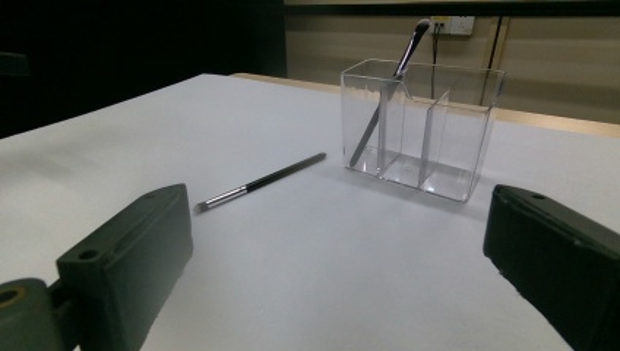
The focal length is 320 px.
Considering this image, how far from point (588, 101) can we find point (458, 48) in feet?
1.71

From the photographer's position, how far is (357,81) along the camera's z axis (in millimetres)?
281

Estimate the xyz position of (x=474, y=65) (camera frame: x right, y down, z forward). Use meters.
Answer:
(0.710, -0.471, 1.358)

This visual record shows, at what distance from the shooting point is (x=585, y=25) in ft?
3.64

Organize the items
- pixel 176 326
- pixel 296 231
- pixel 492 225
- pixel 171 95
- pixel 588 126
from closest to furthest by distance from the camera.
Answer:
1. pixel 492 225
2. pixel 176 326
3. pixel 296 231
4. pixel 588 126
5. pixel 171 95

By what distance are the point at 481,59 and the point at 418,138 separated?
132.0cm

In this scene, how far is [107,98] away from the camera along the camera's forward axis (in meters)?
0.93

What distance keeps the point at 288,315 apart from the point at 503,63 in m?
1.48

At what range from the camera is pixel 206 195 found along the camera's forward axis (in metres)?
0.32

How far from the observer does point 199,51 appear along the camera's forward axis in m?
1.16

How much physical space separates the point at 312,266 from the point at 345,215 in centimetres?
6.2

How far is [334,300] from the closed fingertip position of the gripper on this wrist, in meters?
0.12

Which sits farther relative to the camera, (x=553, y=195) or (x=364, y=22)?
(x=364, y=22)

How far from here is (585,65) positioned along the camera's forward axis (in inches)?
45.37

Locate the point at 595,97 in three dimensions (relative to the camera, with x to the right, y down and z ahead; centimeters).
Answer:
(106.7, -28.8, 117.6)

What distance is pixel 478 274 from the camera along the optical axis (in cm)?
21.3

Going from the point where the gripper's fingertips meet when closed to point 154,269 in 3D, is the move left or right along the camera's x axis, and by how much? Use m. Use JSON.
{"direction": "left", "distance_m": 0.044}

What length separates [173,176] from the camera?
0.35m

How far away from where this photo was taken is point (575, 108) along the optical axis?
1.23 m

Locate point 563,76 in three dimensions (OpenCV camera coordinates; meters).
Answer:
(0.974, -0.374, 1.207)

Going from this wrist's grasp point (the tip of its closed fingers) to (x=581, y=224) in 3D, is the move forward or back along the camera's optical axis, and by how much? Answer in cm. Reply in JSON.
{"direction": "back", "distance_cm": 4.5}

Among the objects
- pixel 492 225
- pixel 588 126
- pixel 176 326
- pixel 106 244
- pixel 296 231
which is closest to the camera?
pixel 106 244

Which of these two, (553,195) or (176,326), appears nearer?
(176,326)

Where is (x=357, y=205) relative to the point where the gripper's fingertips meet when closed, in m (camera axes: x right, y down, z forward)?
(0.034, 0.021, 0.174)

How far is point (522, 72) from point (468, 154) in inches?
52.19

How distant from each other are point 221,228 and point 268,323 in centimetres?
10.3

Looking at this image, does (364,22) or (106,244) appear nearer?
(106,244)
